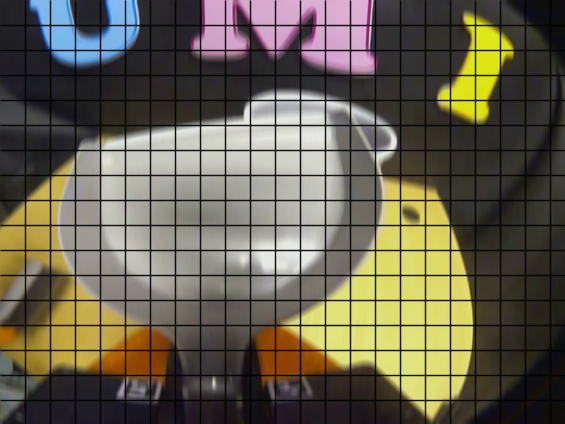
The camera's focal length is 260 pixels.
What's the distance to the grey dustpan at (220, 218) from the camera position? approximately 15.7 centimeters
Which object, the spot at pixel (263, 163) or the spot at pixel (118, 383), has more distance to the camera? the spot at pixel (263, 163)
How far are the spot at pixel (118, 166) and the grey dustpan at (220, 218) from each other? approximately 8.8 centimeters
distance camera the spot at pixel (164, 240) approximately 14.9 centimeters
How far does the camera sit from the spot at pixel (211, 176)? approximately 16.0 centimeters
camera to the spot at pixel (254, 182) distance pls approximately 16.3 centimeters
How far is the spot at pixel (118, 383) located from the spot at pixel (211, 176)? approximately 14.1 centimeters
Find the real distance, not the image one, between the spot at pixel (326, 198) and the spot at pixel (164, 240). approximately 10.8 centimeters
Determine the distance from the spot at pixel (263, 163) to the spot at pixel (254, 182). approximately 1.6 centimeters
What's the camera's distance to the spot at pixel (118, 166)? approximately 15.4 centimeters
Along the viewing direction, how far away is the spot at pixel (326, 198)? approximately 16.5 centimeters
